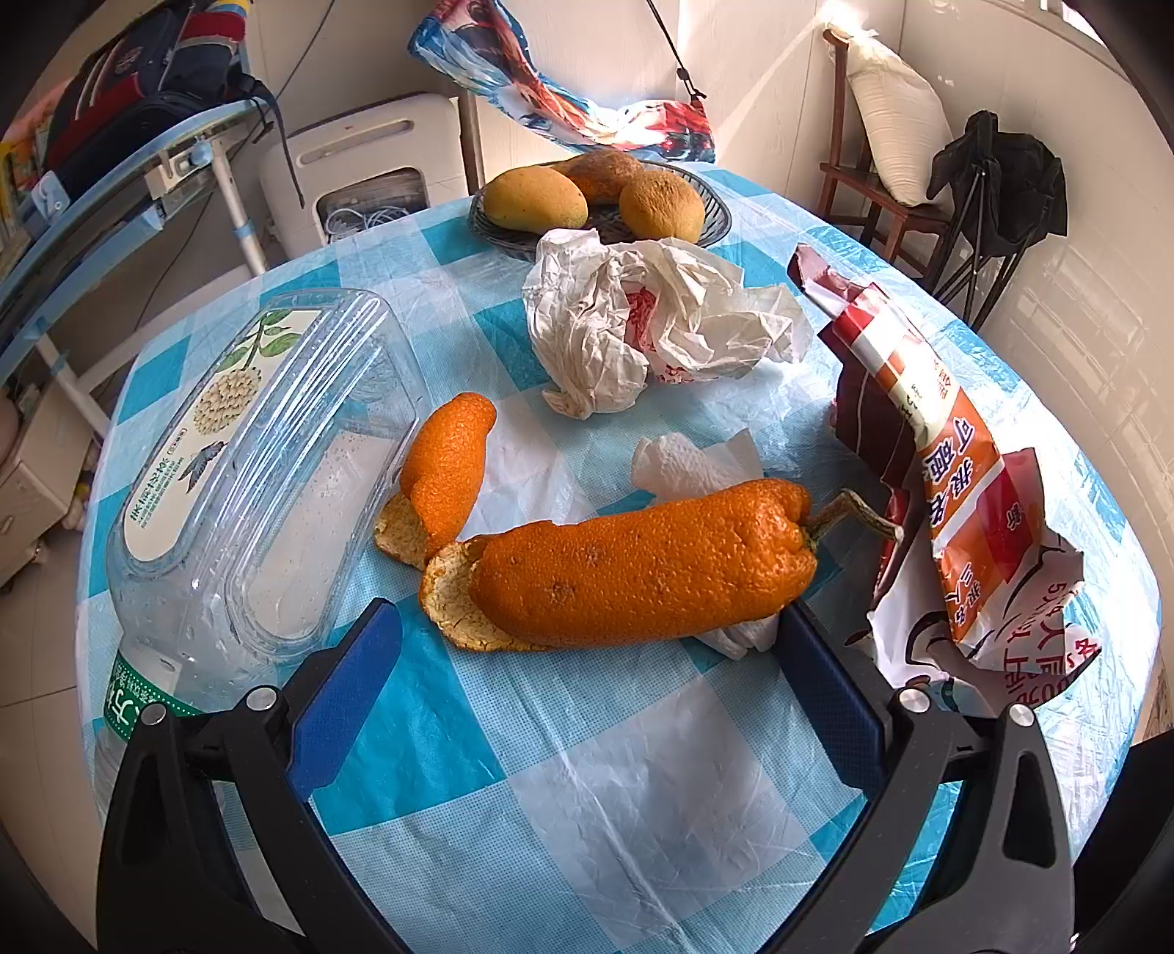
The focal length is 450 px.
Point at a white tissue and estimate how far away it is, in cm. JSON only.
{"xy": [698, 463], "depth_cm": 11.4}
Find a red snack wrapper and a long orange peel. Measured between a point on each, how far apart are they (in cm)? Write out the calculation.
Red snack wrapper: at (947, 478), depth ≈ 8.3 cm
Long orange peel: at (639, 573), depth ≈ 9.2 cm
Difference across the image ≈ 7.9 cm
Depth difference = 9.2 - 8.3 = 0.9 cm
Distance = √(difference across the image² + depth difference²) = √(7.9² + 0.9²) = 8.0 cm
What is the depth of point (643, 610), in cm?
9.0
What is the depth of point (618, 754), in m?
0.091
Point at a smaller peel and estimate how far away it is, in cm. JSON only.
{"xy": [448, 463], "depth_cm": 11.8}
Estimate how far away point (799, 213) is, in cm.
25.6
